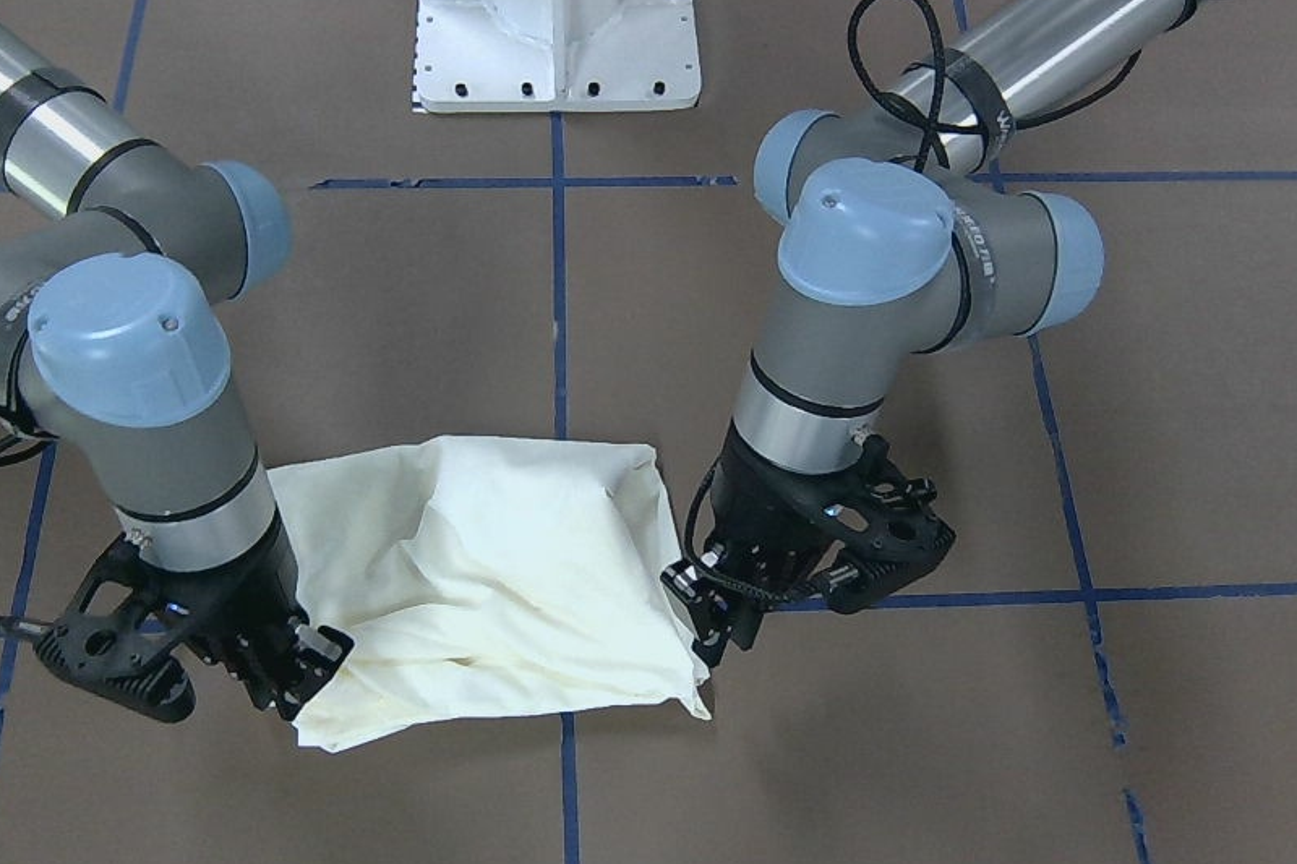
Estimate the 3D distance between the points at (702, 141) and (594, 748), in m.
0.56
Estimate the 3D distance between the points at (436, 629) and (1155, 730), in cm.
52.6
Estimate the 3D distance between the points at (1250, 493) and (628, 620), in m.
0.52
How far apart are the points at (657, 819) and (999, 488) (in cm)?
37.3
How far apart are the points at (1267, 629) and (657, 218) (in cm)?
59.1
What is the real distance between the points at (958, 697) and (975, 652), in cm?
4.0
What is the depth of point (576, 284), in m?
0.96
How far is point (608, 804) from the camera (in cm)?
78.0
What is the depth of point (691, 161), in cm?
101.7
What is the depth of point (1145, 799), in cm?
79.7
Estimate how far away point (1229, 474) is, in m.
0.92
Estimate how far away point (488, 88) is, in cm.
102.3
